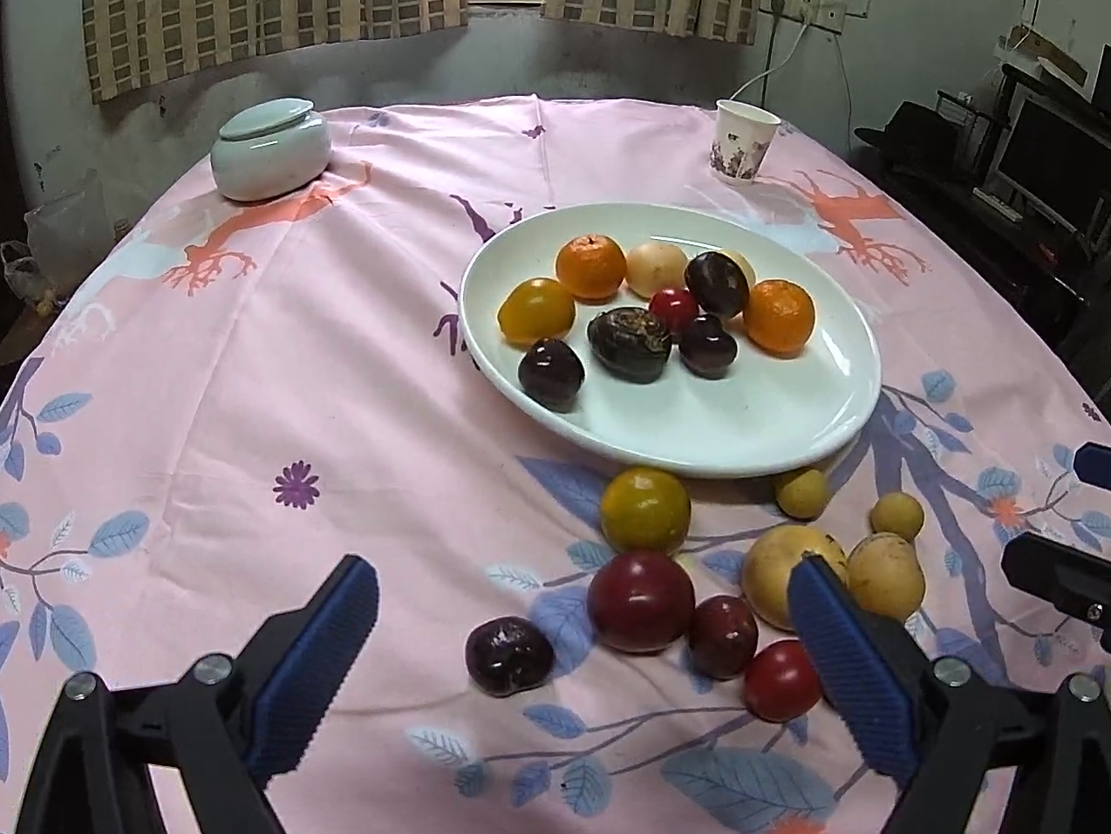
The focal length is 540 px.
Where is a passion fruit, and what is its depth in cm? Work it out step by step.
Location: (630, 343)
Opposite edges: (595, 317), (664, 368)
Apparent span = √((664 − 595)² + (368 − 317)²) = 86 px
Real span ≈ 4.6 cm
Distance = focal length × real span / apparent span = 540 × 4.6 / 86 = 28.9 cm
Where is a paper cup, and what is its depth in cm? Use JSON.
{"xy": [744, 139], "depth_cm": 49.3}
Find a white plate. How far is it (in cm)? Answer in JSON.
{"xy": [755, 430], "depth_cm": 27.8}
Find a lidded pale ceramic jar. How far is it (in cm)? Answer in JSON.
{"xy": [271, 147], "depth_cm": 42.4}
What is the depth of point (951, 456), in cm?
27.8
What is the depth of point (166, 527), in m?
0.205
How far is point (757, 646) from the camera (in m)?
0.184
